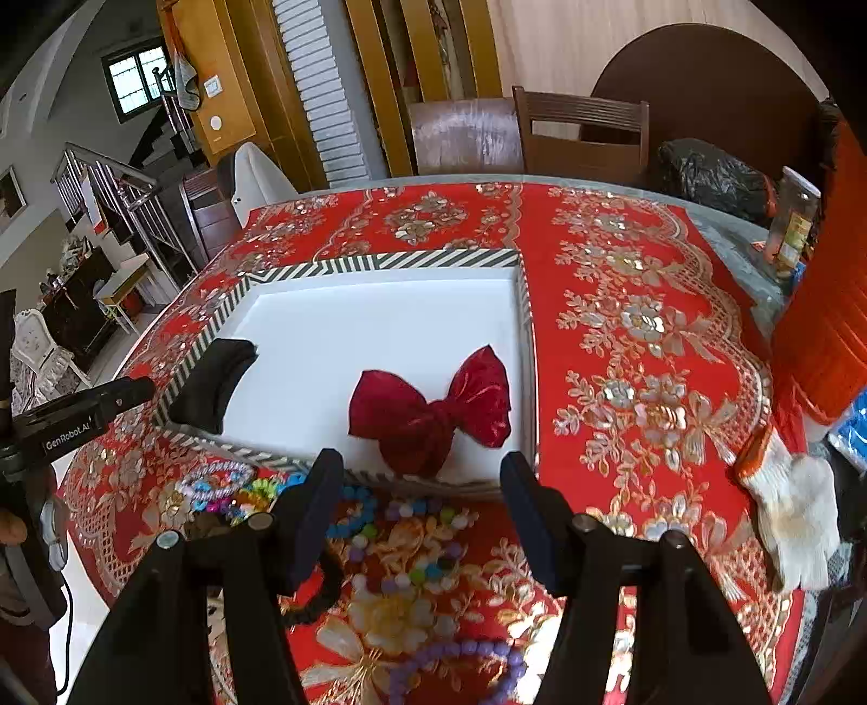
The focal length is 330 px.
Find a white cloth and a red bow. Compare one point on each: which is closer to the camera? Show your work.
White cloth: pixel (260, 182), depth ≈ 83.5 cm
Red bow: pixel (389, 412), depth ≈ 21.0 cm
Depths: 21.0 < 83.5
Answer: red bow
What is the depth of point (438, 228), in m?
0.423
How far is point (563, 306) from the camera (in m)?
0.287
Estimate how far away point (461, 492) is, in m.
0.179
